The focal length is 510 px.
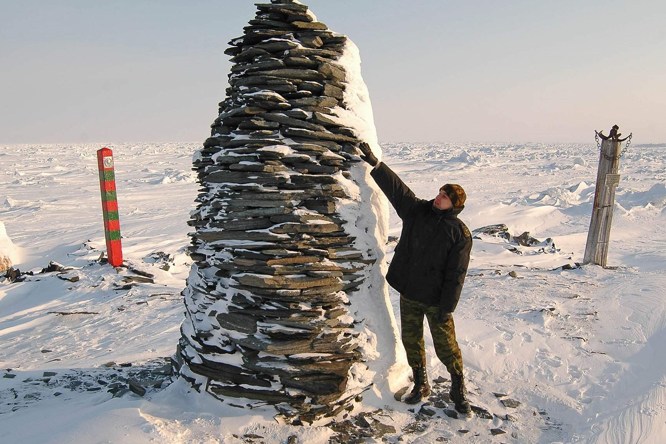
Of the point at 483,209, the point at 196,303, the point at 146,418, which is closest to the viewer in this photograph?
the point at 146,418

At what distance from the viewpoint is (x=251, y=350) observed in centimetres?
365

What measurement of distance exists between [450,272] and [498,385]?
1395 millimetres

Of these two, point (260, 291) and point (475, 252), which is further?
point (475, 252)

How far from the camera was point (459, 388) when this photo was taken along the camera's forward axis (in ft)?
13.0

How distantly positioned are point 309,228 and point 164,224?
40.4 feet

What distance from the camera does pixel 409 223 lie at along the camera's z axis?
3945 mm

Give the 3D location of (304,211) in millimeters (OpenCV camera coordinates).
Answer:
(-212, -73, 3708)

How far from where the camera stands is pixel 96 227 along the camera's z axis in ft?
48.4

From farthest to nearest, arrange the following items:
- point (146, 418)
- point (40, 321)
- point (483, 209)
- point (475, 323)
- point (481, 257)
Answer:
point (483, 209), point (481, 257), point (40, 321), point (475, 323), point (146, 418)

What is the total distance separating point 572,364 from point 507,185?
2096cm

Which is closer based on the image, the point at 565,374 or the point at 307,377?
the point at 307,377

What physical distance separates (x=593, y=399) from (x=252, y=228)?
119 inches

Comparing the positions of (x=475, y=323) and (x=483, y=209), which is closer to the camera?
(x=475, y=323)

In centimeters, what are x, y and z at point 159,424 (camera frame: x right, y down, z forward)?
(-116, 135, 333)

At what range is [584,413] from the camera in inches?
155

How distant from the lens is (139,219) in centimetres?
1621

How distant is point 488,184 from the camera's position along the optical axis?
24919mm

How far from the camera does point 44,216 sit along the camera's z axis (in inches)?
680

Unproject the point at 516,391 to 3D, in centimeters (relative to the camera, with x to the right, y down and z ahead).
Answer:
(154, 143, 433)

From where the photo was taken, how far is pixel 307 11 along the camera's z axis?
402cm

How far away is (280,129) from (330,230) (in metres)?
0.83

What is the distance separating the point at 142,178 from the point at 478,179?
18718 mm
